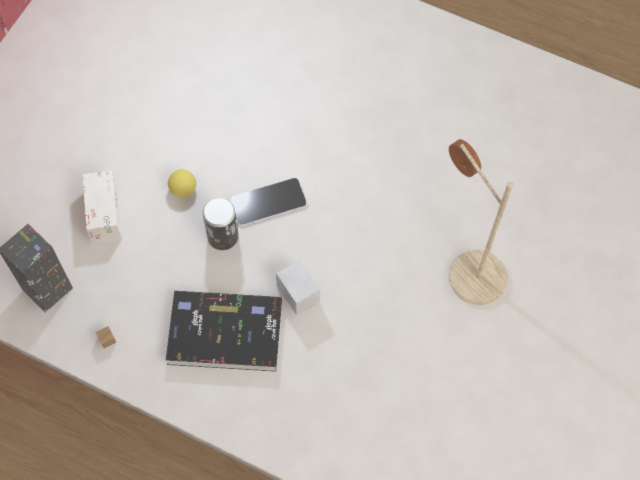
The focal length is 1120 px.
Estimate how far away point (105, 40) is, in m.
2.56
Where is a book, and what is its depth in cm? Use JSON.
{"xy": [224, 331], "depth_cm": 223.5}
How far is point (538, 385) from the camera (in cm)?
222.3
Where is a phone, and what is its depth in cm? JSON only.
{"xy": [269, 201], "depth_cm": 238.2}
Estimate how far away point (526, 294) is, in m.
2.31
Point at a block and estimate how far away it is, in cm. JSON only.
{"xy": [298, 287], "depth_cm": 223.2}
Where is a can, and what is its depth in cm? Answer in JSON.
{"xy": [220, 223], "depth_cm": 223.3}
